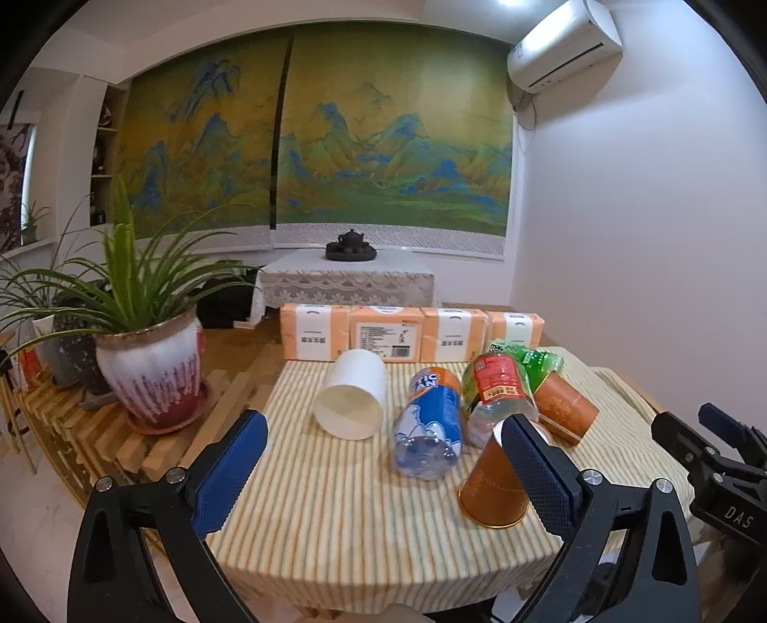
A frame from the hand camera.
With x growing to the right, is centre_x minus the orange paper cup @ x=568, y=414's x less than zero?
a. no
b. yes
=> b. yes
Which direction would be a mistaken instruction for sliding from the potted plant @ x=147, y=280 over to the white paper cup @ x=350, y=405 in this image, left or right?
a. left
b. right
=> a. left
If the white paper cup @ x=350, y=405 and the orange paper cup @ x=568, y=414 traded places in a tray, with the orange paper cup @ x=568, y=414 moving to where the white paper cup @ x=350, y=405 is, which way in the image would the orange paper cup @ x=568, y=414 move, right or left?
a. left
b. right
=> a. left
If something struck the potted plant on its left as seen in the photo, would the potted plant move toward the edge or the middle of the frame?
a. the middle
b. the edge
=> a. the middle
